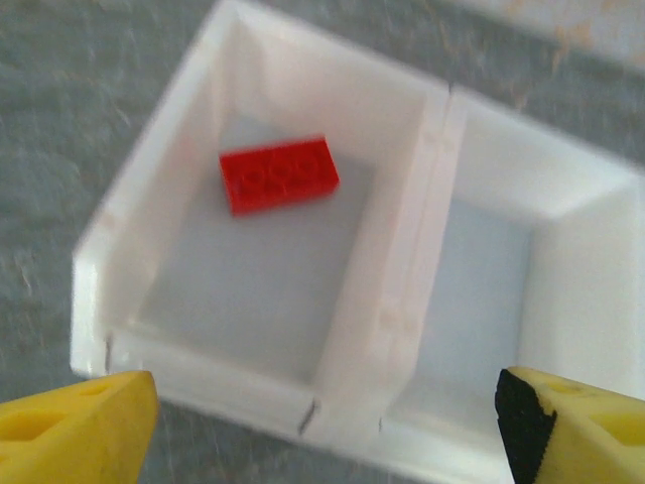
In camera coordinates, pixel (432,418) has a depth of 225 millimeters.
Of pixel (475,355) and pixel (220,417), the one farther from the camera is pixel (475,355).
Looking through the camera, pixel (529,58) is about 334 millimeters away.
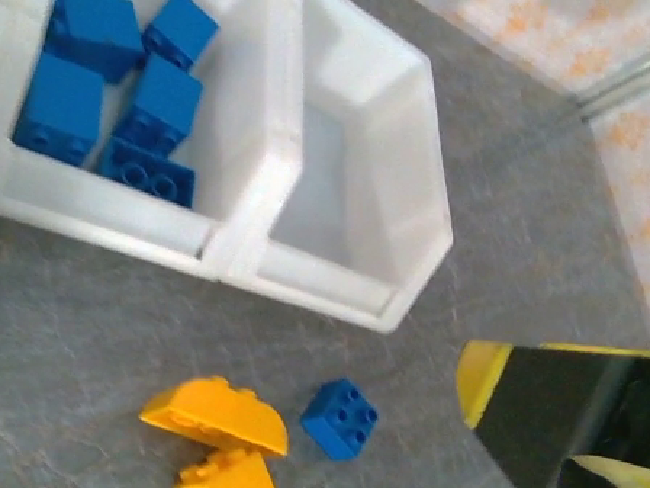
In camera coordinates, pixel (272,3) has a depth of 305 millimeters.
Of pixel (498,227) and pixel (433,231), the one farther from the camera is pixel (498,227).
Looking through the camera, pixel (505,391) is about 205 millimeters away.
